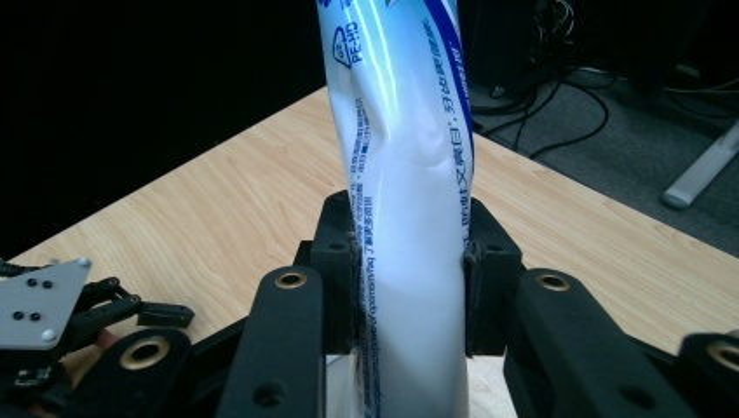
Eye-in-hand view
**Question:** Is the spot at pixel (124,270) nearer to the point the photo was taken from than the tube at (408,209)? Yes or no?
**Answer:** no

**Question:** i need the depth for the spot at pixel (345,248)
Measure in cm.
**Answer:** 8.0

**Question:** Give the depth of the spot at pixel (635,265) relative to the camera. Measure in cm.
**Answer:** 32.1

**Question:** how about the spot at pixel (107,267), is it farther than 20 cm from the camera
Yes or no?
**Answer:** yes

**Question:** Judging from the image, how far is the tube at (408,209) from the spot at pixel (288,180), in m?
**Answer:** 0.366

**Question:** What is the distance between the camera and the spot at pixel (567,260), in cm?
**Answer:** 33.0

